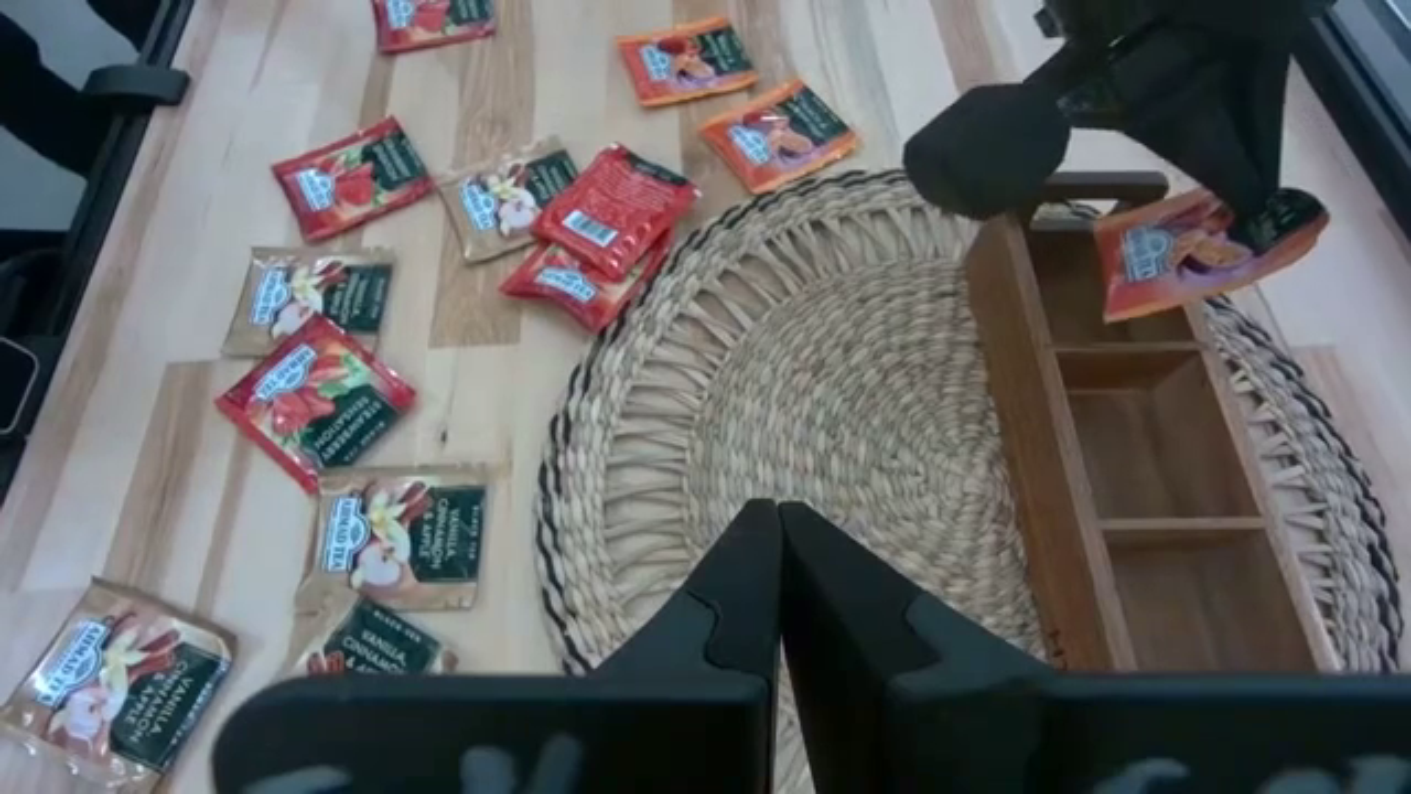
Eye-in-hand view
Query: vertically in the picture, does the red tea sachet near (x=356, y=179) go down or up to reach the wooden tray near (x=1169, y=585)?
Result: Down.
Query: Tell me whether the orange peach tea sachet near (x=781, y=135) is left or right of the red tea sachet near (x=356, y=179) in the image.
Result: Right.
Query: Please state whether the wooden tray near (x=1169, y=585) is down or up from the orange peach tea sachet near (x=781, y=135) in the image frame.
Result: Down.
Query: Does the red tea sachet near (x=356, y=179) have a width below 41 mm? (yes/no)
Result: No.
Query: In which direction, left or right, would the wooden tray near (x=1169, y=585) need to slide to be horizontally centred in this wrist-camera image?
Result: Left.
